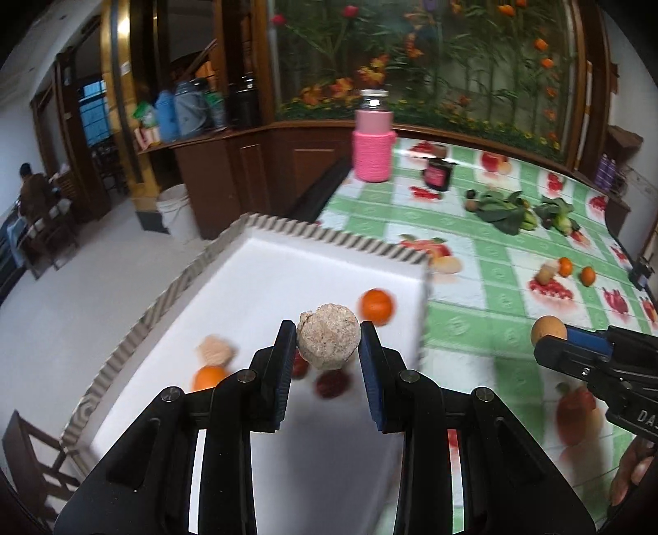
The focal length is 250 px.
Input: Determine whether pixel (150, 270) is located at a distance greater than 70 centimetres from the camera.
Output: Yes.
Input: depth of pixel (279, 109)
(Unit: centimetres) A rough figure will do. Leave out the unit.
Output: 120
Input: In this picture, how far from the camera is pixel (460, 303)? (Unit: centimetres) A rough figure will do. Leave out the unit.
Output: 25
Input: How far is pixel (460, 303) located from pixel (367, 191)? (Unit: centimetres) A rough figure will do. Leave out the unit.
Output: 28
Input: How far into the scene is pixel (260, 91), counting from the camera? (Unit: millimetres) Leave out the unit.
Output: 1082
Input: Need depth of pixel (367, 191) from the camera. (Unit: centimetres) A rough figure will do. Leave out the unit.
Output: 45
